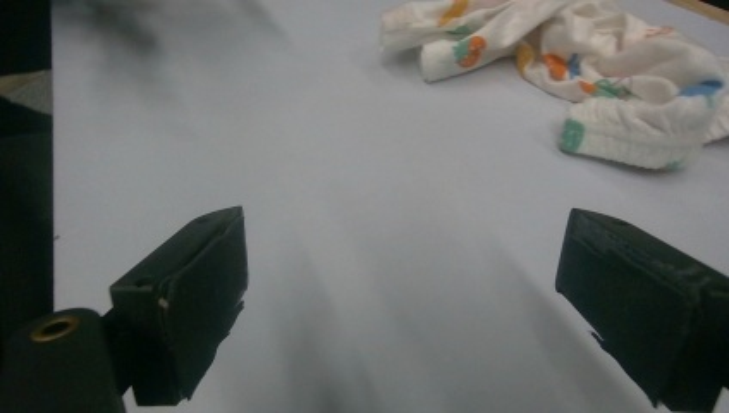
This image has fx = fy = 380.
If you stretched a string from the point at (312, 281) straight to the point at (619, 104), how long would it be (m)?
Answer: 0.178 m
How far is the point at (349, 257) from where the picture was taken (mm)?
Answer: 161 mm
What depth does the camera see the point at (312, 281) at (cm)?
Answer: 15.4 cm
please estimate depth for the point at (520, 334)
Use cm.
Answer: 14.1 cm
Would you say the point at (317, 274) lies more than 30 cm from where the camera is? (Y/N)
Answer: N
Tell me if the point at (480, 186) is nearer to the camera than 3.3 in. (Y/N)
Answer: N
